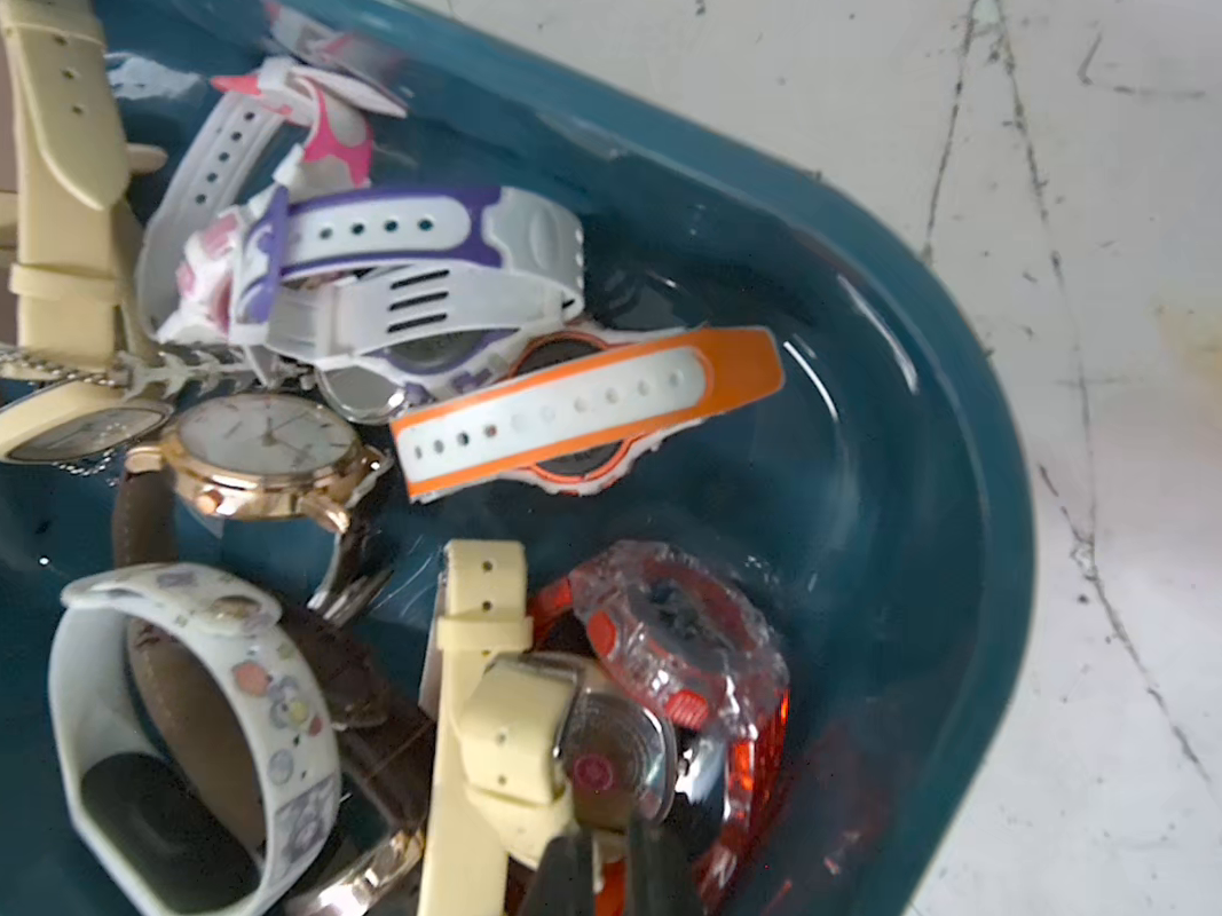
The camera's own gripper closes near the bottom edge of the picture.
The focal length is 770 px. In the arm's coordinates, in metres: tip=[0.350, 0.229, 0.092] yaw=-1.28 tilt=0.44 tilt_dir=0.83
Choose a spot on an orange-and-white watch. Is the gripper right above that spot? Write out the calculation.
Orange-and-white watch: pixel (581, 409)
Spot straight below the gripper: (658, 728)
Gap right in the image: about -0.013 m
Gap up in the image: about 0.052 m
Image right, in the arm's axes = (cos(yaw), sin(yaw)) = (cos(-1.28), sin(-1.28)) = (0.287, -0.958)
Image up, in the arm's axes = (-sin(yaw), cos(yaw)) = (0.958, 0.287)
Move = gap right * image right + gap up * image up = -0.013 * (0.287, -0.958) + 0.052 * (0.958, 0.287) = (0.046, 0.027) m
Target = tip + move = (0.350, 0.229) + (0.046, 0.027) = (0.396, 0.256) m
Length of the move = sqrt(0.046^2 + 0.027^2) = 0.053 m
Lined up (within 0.02 m)? 0.053 >= 0.02, so no
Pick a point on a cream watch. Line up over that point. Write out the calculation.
Cream watch: pixel (496, 750)
Spot straight below the gripper: (658, 728)
Gap right in the image: about -0.019 m
Gap up in the image: about 0.007 m (as if seen from straight overhead; perspective puts the point's pixel below the landing spot)
Image right, in the arm's axes = (cos(yaw), sin(yaw)) = (cos(-1.28), sin(-1.28)) = (0.287, -0.958)
Image up, in the arm's axes = (-sin(yaw), cos(yaw)) = (0.958, 0.287)
Move = gap right * image right + gap up * image up = -0.019 * (0.287, -0.958) + 0.007 * (0.958, 0.287) = (0.001, 0.020) m
Target = tip + move = (0.350, 0.229) + (0.001, 0.020) = (0.351, 0.249) m
Length of the move = sqrt(0.001^2 + 0.020^2) = 0.02002 m
Lined up before moving (within 0.02 m)? 0.02002 >= 0.02, so no
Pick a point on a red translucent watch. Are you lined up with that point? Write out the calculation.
Red translucent watch: pixel (682, 646)
Spot straight below the gripper: (658, 728)
Gap right in the image: about 0.005 m
Gap up in the image: about 0.015 m
Image right, in the arm's axes = (cos(yaw), sin(yaw)) = (cos(-1.28), sin(-1.28)) = (0.287, -0.958)
Image up, in the arm's axes = (-sin(yaw), cos(yaw)) = (0.958, 0.287)
Move = gap right * image right + gap up * image up = 0.005 * (0.287, -0.958) + 0.015 * (0.958, 0.287) = (0.016, 0.000) m
Target = tip + move = (0.350, 0.229) + (0.016, 0.000) = (0.366, 0.229) m
Length of the move = sqrt(0.016^2 + 0.000^2) = 0.016 m
Lined up (within 0.02 m)? 0.016 < 0.02, so yes
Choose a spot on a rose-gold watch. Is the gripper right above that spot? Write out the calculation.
Rose-gold watch: pixel (259, 452)
Spot straight below the gripper: (658, 728)
Gap right in the image: about -0.080 m
Gap up in the image: about 0.043 m
Image right, in the arm's axes = (cos(yaw), sin(yaw)) = (cos(-1.28), sin(-1.28)) = (0.287, -0.958)
Image up, in the arm's axes = (-sin(yaw), cos(yaw)) = (0.958, 0.287)
Move = gap right * image right + gap up * image up = -0.080 * (0.287, -0.958) + 0.043 * (0.958, 0.287) = (0.018, 0.089) m
Target = tip + move = (0.350, 0.229) + (0.018, 0.089) = (0.368, 0.318) m
Length of the move = sqrt(0.018^2 + 0.089^2) = 0.091 m
Lined up (within 0.02 m)? 0.091 >= 0.02, so no
